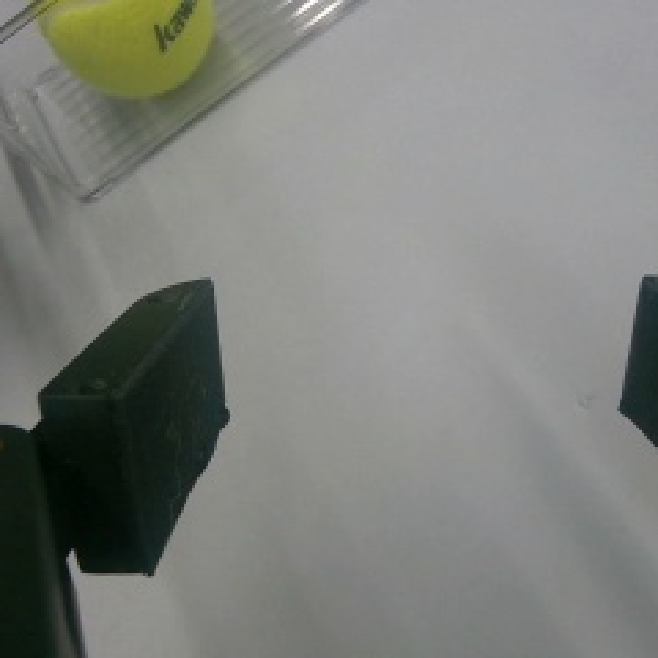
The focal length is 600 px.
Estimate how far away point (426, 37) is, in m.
0.238
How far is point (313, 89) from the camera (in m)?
0.245
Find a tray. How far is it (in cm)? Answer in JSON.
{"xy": [217, 83], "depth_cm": 26.0}
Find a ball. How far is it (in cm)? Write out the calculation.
Position in the image: (132, 37)
Edges: (53, 49), (209, 49)
Size in the image = 209 - 53 = 156 px
Real size ~ 5.8 cm
Distance from the camera = focal length * real size / size in the image = 600 * 5.8 / 156 = 22.3 cm
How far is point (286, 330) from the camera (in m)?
0.206
